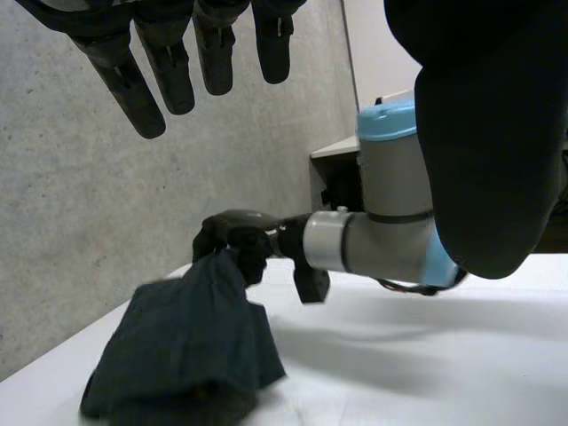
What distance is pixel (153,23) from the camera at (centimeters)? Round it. 14
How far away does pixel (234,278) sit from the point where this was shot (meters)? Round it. 0.36
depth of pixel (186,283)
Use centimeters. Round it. 36
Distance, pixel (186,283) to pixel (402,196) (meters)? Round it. 0.23
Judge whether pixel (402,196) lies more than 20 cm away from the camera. yep
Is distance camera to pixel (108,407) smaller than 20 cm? nope
